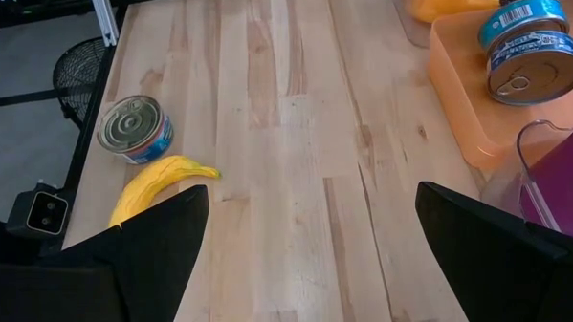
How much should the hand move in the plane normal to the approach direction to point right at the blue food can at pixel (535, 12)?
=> 0.26 m to the right, then 0.08 m up.
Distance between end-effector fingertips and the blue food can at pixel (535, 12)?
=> 0.38 m.
